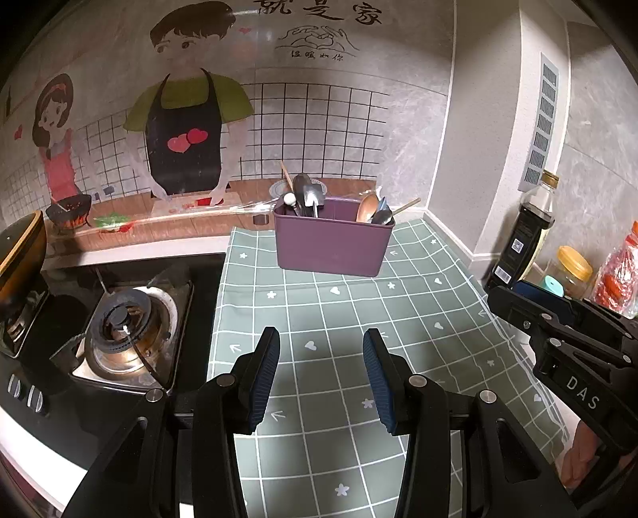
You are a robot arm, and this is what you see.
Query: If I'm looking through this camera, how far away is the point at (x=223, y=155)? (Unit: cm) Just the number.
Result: 40.8
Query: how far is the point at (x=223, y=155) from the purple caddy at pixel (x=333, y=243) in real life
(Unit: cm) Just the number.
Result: 27.2
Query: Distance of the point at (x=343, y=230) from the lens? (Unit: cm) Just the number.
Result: 36.9
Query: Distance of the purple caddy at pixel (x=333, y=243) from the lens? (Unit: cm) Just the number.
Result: 38.6
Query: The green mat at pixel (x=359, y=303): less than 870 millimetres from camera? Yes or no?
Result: yes
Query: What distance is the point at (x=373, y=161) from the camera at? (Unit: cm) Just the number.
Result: 47.0
